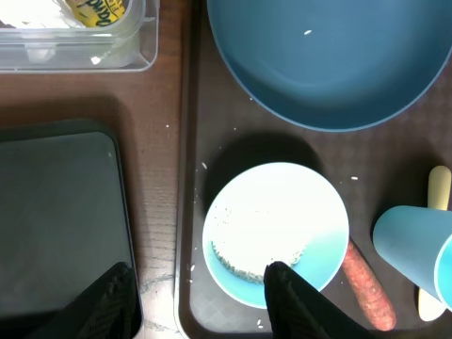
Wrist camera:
Operator: Ignoring left-right and up-down, how far ahead of the fingers along the gripper's pointing direction is the light blue cup at (436, 244)? Tell me briefly.
Robot: Estimated 10.2 centimeters.
Operator: Is the light blue cup at (436, 244) leftward or rightward of the gripper? Tell me briefly.
Robot: Right, judging by the image.
